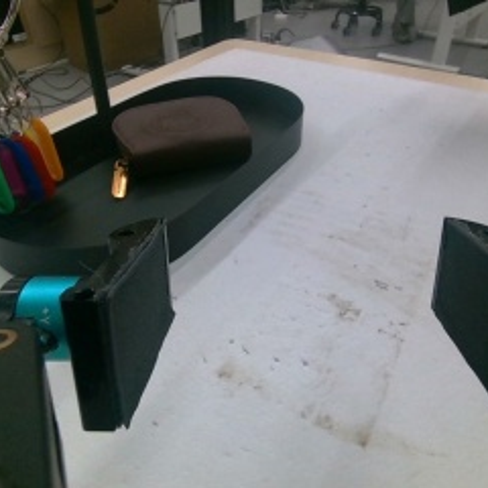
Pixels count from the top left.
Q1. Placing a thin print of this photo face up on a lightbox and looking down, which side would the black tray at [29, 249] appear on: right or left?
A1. left

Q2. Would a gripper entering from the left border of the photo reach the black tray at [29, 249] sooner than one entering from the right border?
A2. yes

